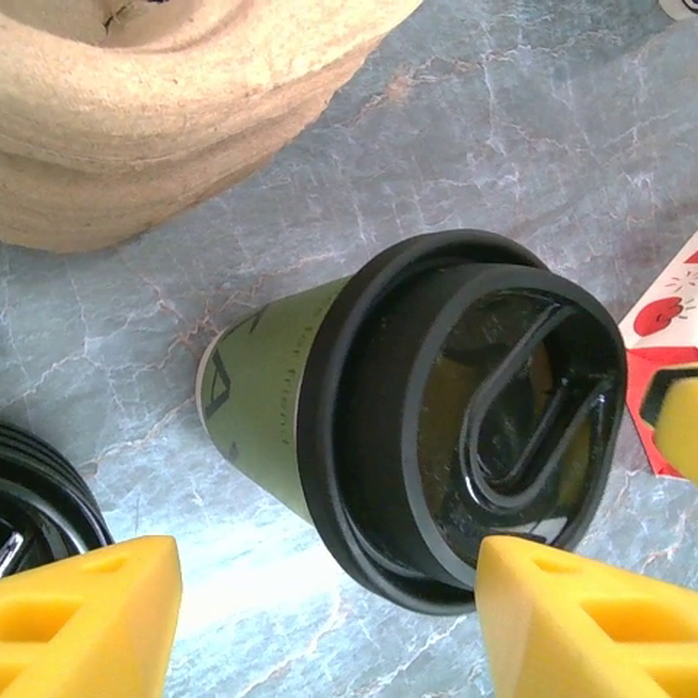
Told to pick the object farther right in the photo, which should the robot choose: the takeout coffee at x=277, y=420 or the pulp cup carriers at x=111, y=117?
the takeout coffee
To crop the pulp cup carriers at x=111, y=117 out of the photo while keeping the takeout coffee at x=277, y=420, which edge should you trim from: top or bottom?
top
A rope from the camera is just long enough to reach the pulp cup carriers at x=111, y=117. Would it reach the takeout coffee at x=277, y=420 too?
no
If someone said the takeout coffee at x=277, y=420 is to the right of the pulp cup carriers at x=111, y=117 in this photo, would they be right?
yes
If the photo were read like a map with north at the top, which of the pulp cup carriers at x=111, y=117 or the takeout coffee at x=277, y=420 would be further south?
the takeout coffee
If a torch held at the camera lights two identical objects, which ends up lit more weakly, the takeout coffee at x=277, y=420 or the pulp cup carriers at x=111, y=117?
the takeout coffee
